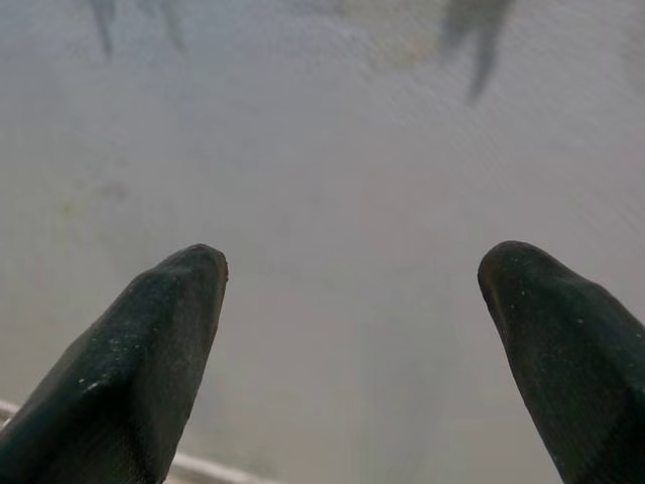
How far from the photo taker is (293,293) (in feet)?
1.070

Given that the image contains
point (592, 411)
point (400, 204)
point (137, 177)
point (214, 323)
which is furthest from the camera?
point (137, 177)

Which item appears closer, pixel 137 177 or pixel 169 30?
pixel 169 30

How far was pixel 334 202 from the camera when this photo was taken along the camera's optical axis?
10.11 inches

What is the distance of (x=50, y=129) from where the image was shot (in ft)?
0.952

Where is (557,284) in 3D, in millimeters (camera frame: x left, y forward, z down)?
(-43, 75, 9)

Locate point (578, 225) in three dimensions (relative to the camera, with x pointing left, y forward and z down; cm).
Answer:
(-13.8, 21.9, -0.6)

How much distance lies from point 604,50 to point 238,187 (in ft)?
0.675

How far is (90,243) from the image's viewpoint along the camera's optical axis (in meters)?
0.370

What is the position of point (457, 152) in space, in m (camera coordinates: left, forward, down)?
(-0.070, 0.214, -0.044)

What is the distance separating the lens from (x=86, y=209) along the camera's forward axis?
0.339 m

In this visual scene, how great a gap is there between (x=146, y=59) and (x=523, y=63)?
0.197 meters

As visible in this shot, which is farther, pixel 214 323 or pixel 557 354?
pixel 214 323

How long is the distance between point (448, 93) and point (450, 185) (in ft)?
0.168

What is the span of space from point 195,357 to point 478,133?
0.584 ft

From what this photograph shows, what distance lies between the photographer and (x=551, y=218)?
22.1 centimetres

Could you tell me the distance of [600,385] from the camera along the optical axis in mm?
61

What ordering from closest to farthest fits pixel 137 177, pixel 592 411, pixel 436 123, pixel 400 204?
pixel 592 411 < pixel 436 123 < pixel 400 204 < pixel 137 177

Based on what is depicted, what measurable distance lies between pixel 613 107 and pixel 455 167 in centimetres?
7.2

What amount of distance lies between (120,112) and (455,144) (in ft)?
0.679

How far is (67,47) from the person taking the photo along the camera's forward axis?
242 mm

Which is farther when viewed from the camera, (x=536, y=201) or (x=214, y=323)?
(x=536, y=201)

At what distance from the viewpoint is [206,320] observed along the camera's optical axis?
3.44 inches
